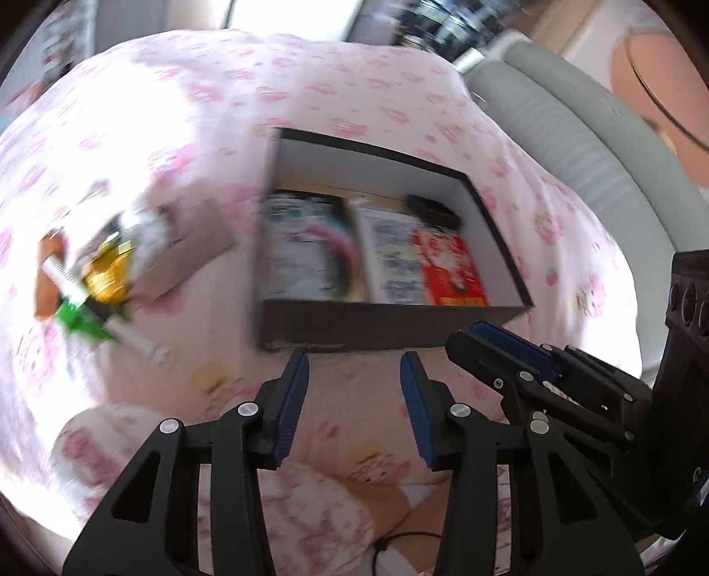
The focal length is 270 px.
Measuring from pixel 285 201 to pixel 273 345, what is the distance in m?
0.183

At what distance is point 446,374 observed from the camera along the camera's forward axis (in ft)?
1.015

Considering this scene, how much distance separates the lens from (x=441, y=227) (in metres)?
0.389

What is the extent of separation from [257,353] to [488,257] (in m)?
0.320

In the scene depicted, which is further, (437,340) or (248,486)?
(437,340)

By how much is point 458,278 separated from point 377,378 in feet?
0.572

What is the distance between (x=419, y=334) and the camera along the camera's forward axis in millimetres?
275

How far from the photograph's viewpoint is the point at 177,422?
0.067 metres

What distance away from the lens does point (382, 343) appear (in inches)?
10.99

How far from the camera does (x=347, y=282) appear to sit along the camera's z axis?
0.300m

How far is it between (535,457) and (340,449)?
9.19 inches

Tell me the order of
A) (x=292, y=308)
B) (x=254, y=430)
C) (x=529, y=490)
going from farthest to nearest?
(x=292, y=308) > (x=254, y=430) > (x=529, y=490)

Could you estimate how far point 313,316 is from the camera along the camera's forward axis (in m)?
0.214

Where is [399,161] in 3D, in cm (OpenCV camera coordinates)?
(6.5, -18.5, 34.8)

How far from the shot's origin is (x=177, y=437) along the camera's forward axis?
0.061 metres

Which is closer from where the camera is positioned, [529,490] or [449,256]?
[529,490]

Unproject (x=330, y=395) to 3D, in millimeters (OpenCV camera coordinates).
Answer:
(-24, 107, 271)
